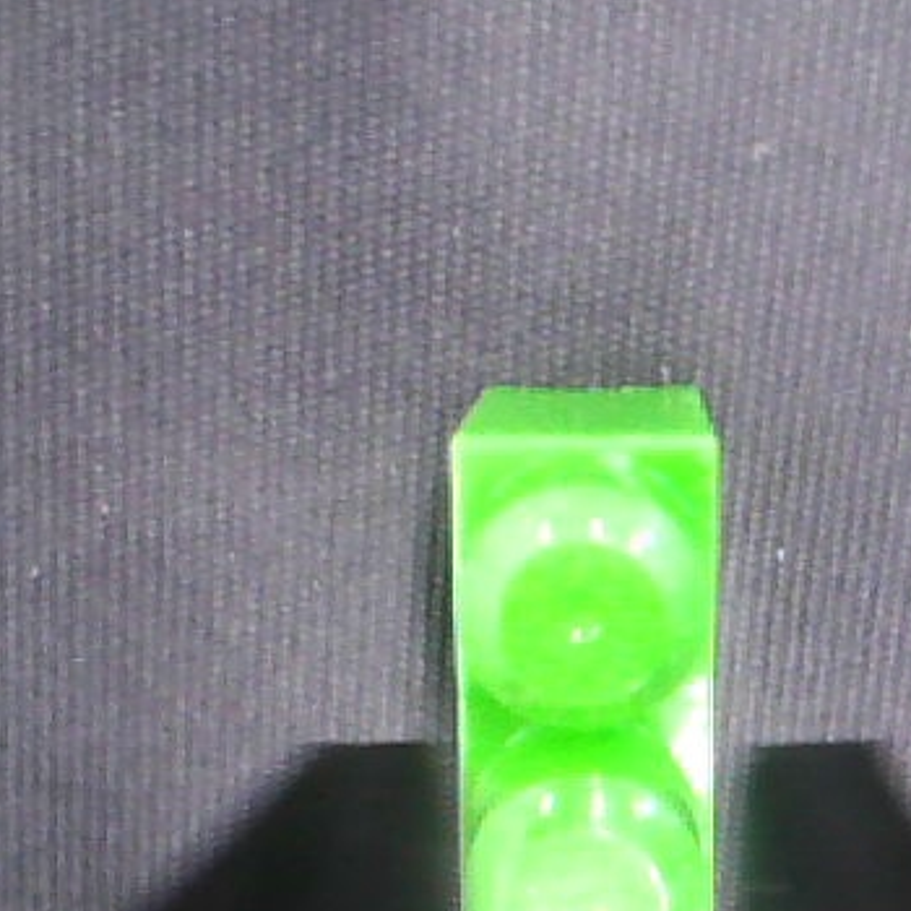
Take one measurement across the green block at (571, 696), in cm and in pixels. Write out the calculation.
Physical size ≈ 2.9 cm
Opposite edges: (459, 696), (711, 696)
Size in the image = 711 - 459 = 252 px
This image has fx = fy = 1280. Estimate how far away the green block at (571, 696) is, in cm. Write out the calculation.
Distance from the camera = focal length × physical size / size in the image = 1280 × 2.9 / 252 = 14.7 cm
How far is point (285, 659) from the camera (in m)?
0.189
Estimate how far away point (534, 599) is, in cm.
13.3
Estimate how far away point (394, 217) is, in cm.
17.6
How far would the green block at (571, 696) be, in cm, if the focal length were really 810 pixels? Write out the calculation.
Distance from the camera = focal length × physical size / size in the image = 810 × 2.9 / 252 = 9.3 cm
